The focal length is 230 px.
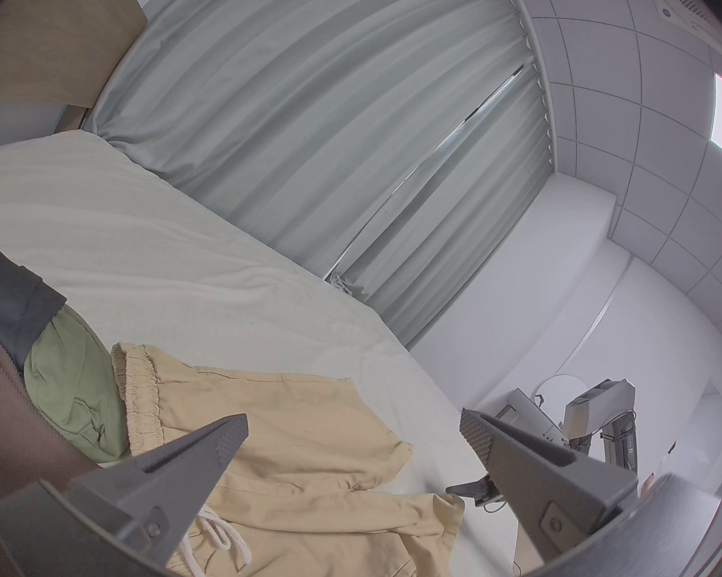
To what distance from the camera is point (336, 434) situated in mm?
345

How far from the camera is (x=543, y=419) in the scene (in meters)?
1.639

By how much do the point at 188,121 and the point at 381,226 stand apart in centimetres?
111.2

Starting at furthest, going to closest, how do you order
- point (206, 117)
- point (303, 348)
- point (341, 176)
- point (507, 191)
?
point (507, 191)
point (341, 176)
point (206, 117)
point (303, 348)

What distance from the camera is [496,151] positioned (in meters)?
1.443

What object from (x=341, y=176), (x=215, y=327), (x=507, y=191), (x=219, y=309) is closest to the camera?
(x=215, y=327)

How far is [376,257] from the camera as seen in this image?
145.8 centimetres

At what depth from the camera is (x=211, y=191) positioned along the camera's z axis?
0.837m

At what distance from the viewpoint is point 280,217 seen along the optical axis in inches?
42.15

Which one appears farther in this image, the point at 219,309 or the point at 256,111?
the point at 256,111

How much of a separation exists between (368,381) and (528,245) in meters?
2.319

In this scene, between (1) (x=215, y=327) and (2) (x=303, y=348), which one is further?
(2) (x=303, y=348)

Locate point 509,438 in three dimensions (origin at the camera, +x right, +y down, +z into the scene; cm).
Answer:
(5.2, 5.1, 6.1)

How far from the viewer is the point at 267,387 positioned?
32.7cm

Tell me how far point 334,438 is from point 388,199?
1.259 metres

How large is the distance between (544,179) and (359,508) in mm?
3100

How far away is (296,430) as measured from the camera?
29.4 centimetres

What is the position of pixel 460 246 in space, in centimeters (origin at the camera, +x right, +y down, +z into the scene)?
(82.9, -35.3, 181.8)

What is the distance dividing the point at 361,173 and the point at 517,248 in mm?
1861

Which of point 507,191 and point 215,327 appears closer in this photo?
point 215,327

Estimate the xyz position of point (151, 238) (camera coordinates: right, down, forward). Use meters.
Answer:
(-0.446, -0.115, 0.373)

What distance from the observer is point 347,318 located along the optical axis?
39.97 inches

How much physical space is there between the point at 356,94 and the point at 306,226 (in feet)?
2.288
